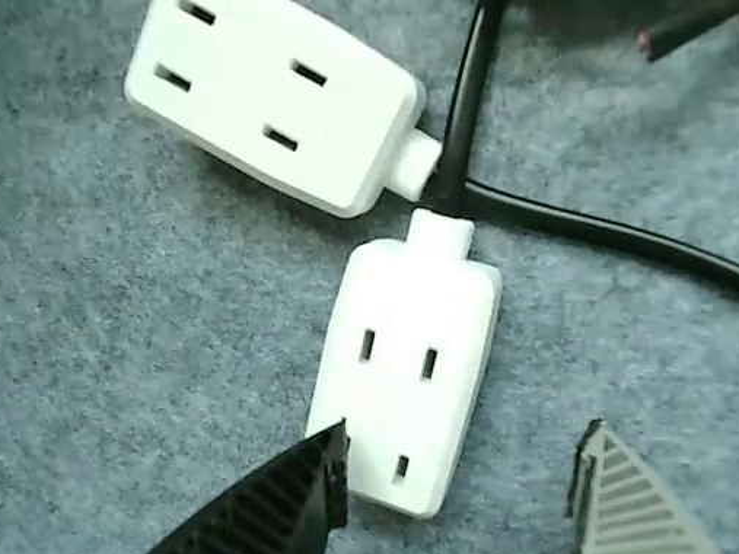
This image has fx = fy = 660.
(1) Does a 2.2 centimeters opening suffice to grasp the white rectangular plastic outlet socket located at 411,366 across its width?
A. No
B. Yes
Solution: A
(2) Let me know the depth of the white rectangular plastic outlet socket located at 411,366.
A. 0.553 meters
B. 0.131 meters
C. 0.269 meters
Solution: B
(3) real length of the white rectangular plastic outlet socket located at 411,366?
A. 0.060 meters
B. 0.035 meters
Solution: A
